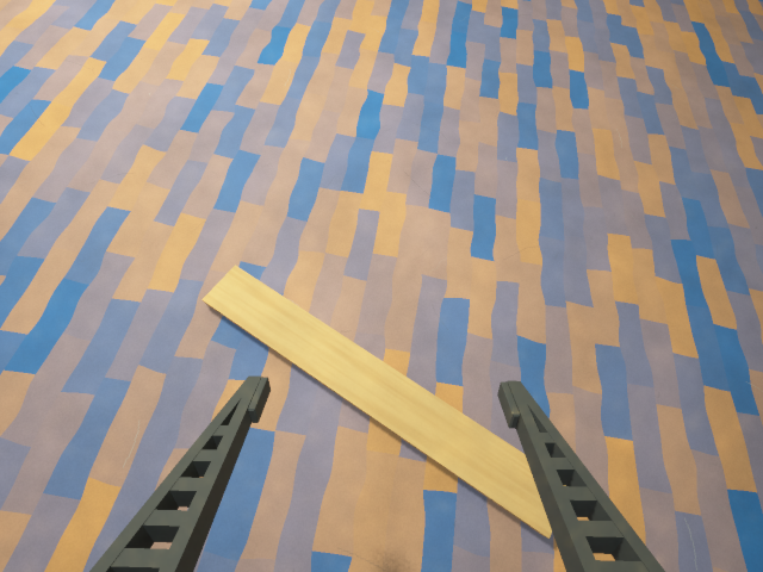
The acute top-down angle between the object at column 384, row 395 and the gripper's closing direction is 31°.
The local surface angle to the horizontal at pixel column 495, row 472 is 0°.
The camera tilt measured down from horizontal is 65°.
